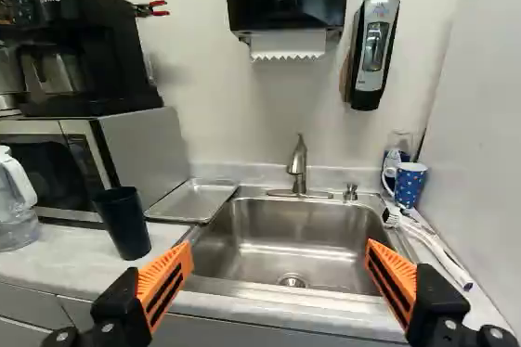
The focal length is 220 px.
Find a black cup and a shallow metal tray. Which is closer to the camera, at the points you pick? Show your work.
Black cup: pixel (123, 223), depth ≈ 50.0 cm
Shallow metal tray: pixel (192, 201), depth ≈ 83.5 cm
Compare the depths: 50.0 < 83.5
Answer: black cup
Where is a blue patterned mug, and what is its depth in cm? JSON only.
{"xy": [410, 184], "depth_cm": 72.3}
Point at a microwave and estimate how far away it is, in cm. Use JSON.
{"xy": [138, 155], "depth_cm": 66.9}
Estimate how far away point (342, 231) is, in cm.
84.6
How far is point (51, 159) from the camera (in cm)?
57.8
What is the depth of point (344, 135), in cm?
86.8
